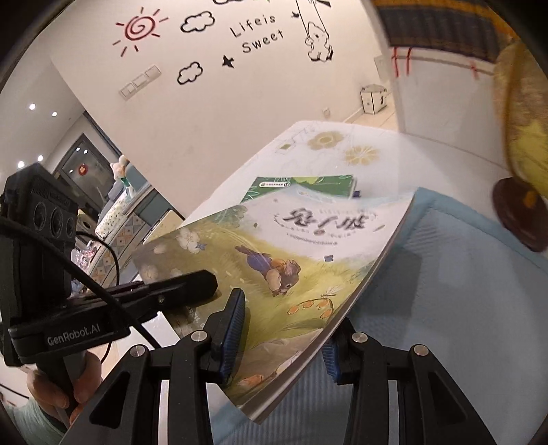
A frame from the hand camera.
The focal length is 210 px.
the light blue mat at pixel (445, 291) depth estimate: 16 cm
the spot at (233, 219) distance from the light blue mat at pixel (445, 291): 22 cm
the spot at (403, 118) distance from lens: 31 cm
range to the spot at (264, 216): 19 cm
